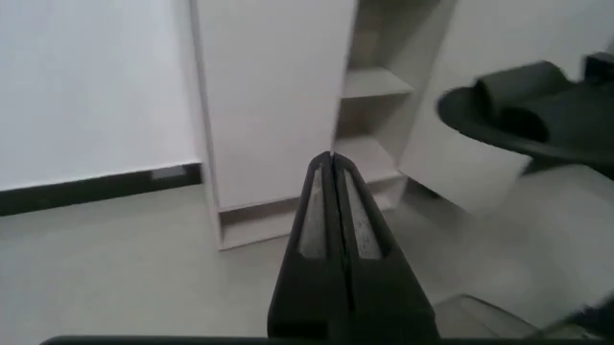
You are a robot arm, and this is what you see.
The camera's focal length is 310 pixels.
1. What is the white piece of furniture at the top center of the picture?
A cabinet with open shelves
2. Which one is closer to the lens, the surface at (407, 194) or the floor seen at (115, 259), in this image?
The floor seen at (115, 259)
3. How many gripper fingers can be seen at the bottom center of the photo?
There are two gripper fingers.
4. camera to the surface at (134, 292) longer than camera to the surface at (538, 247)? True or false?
False
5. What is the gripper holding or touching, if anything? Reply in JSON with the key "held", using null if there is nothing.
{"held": null}
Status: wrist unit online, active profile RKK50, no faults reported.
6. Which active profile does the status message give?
RKK50
